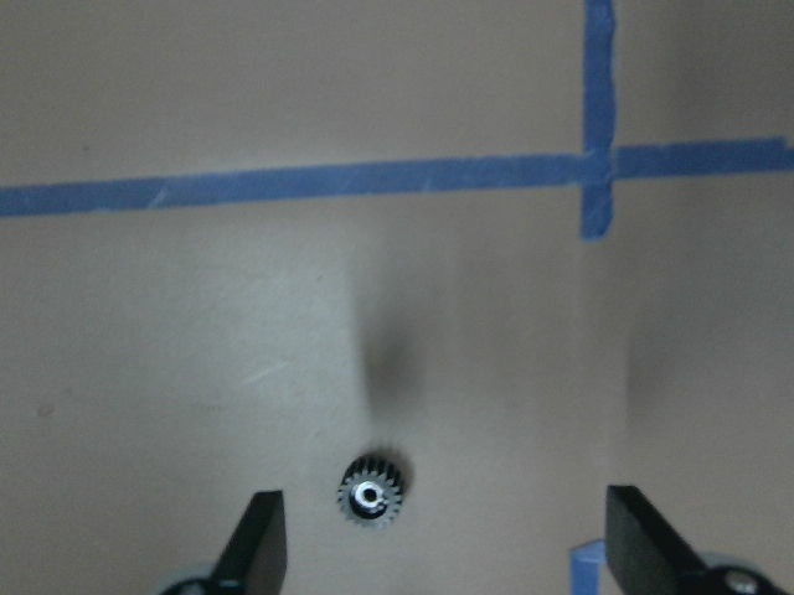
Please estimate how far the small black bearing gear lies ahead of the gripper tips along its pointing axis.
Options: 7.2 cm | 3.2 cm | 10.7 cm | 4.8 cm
3.2 cm
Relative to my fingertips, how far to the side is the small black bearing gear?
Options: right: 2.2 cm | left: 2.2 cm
left: 2.2 cm
